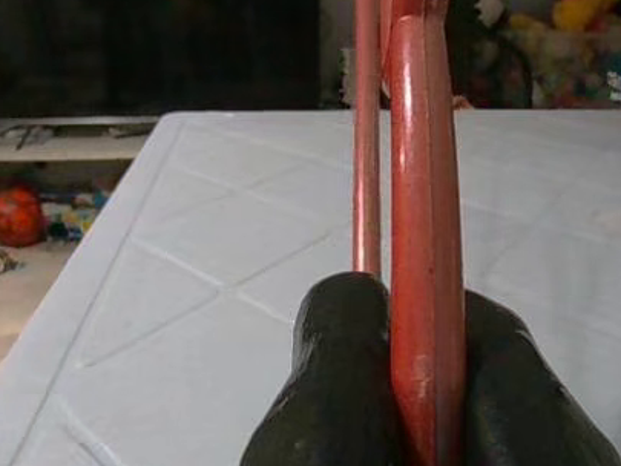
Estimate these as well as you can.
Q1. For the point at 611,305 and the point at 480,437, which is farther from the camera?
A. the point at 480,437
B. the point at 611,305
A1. B

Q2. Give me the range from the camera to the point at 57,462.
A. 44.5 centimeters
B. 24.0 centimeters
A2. B

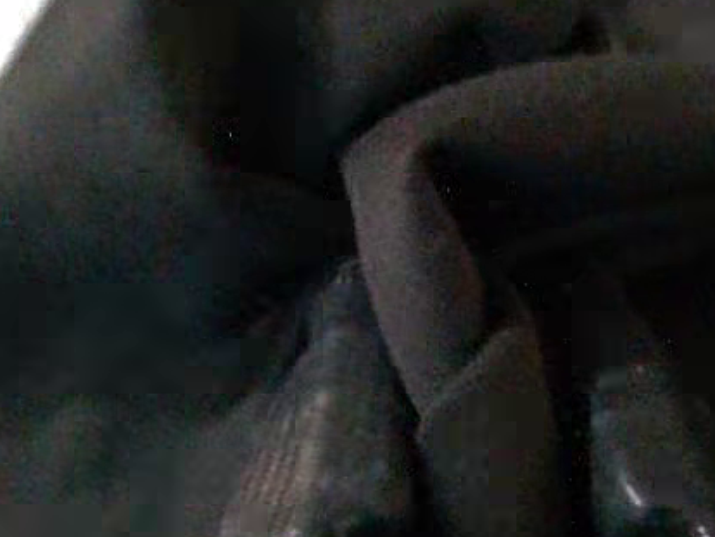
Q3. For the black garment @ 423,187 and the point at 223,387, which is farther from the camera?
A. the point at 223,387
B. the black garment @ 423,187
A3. A

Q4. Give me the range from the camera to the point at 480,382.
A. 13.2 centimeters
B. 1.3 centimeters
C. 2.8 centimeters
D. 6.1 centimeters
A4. D

